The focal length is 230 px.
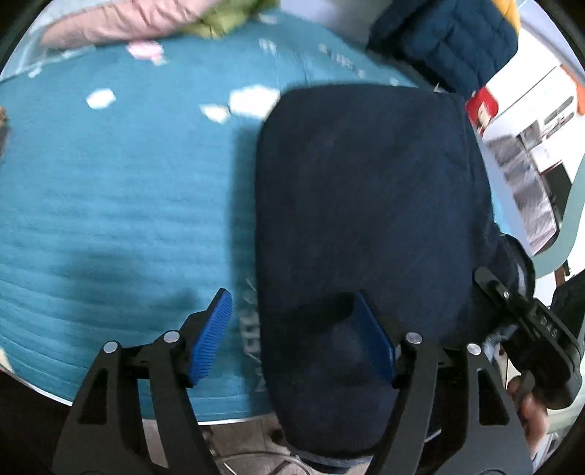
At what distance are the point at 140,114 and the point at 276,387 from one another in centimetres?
29.8

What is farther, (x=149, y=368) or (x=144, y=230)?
(x=144, y=230)

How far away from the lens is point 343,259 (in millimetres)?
137

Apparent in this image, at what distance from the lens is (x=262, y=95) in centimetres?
27.4

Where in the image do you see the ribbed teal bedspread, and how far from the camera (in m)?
[121, 219], 0.144 m

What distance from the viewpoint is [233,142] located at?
0.218 metres

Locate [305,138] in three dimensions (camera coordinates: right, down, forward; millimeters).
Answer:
(10, -75, 163)

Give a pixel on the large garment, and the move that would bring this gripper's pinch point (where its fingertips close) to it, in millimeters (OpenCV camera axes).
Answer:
(365, 204), offset (49, -55, 12)

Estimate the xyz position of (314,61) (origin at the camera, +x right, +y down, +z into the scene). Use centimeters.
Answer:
(5.1, -40.7, 40.6)

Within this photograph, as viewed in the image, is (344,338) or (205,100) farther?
(205,100)

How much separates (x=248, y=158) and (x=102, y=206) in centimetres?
15.2

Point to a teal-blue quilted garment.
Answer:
(449,40)

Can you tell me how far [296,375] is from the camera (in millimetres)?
126

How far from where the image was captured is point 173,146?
188 mm

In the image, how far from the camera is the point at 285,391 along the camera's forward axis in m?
0.126

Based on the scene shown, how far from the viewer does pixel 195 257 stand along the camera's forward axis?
6.37 inches

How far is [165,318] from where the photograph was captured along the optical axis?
5.36 inches

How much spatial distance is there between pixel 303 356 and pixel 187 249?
0.116 meters

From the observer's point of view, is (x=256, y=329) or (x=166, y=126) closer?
(x=256, y=329)

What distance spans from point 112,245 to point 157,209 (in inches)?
1.97
